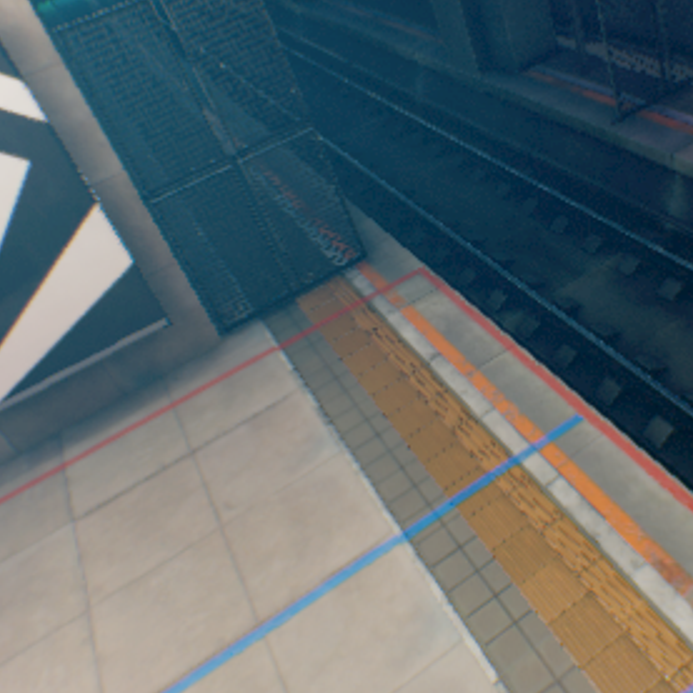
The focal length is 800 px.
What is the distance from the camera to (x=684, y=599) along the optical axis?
22.6 feet

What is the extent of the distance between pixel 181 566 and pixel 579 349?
5.81m

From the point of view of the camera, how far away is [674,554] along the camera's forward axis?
7.24 meters

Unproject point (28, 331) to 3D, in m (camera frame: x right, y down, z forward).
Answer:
(-3.67, -0.29, 10.68)

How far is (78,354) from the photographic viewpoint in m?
11.1

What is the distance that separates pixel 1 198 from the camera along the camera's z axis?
9.82 metres

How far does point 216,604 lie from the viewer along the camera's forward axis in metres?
8.98

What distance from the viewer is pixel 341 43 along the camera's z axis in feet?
83.6

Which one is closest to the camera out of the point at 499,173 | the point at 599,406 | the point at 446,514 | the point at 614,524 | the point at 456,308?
the point at 614,524

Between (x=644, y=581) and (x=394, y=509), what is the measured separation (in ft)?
9.27

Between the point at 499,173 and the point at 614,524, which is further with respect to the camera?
the point at 499,173

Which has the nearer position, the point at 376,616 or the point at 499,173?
the point at 376,616

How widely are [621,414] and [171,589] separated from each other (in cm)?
567

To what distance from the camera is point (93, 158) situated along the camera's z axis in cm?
1078

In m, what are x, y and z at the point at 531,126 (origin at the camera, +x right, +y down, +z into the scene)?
(4.00, -4.74, 16.29)

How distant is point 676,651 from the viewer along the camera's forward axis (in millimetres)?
6592

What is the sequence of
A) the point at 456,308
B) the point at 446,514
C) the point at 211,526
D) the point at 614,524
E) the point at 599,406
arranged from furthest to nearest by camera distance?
the point at 456,308, the point at 599,406, the point at 211,526, the point at 446,514, the point at 614,524

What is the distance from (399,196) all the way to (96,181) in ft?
22.8

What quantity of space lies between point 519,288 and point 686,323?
2.81 m

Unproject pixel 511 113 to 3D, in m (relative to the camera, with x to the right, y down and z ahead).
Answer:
(3.70, -5.20, 16.95)

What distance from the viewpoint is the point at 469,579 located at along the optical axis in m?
7.96

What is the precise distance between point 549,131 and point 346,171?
5038 mm

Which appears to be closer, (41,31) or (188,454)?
(41,31)
